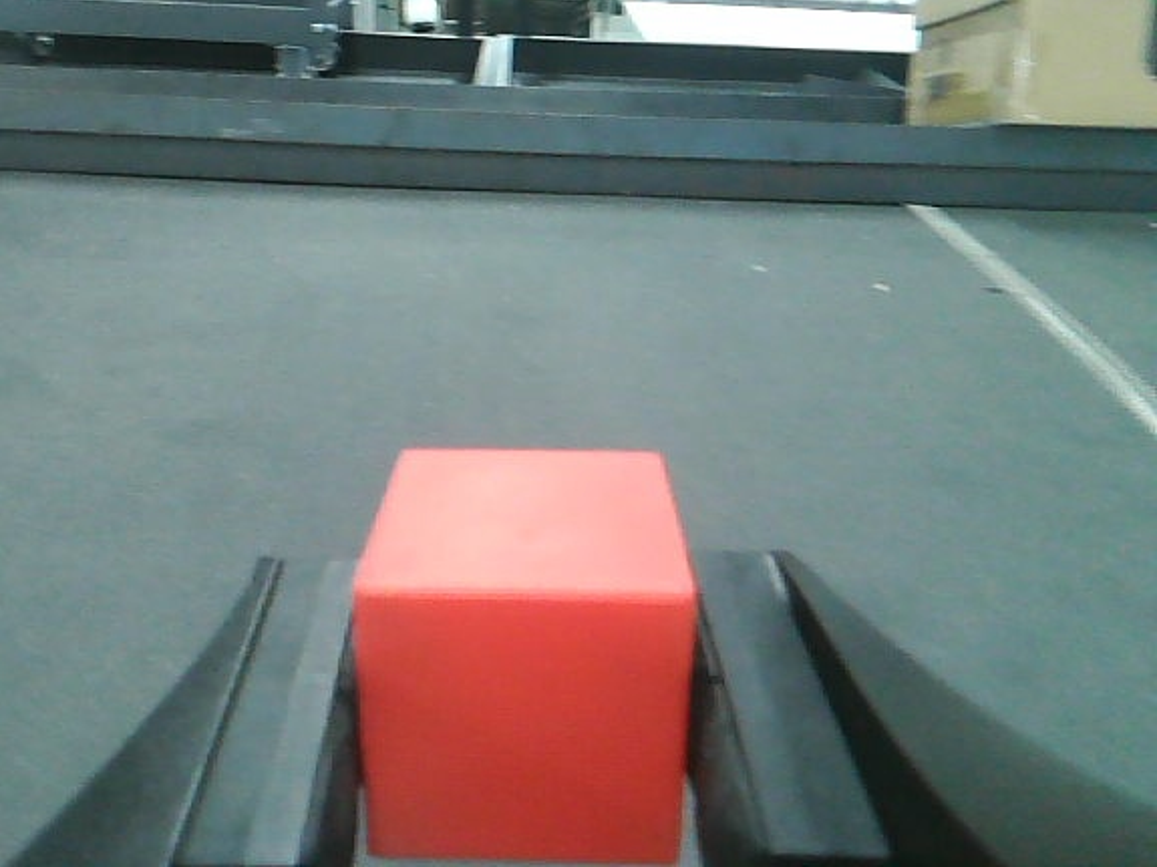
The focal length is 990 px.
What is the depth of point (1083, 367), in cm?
68.8
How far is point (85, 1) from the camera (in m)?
1.562
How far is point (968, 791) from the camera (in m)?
0.068
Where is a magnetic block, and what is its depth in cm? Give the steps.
Position in the image: (528, 664)
Edges: (353, 652), (695, 658)
Apparent span = √((695 − 353)² + (658 − 652)²) = 342 px
Actual span ≈ 3.3 cm
Depth = focal length × actual span / apparent span = 990 × 3.3 / 342 = 9.6 cm
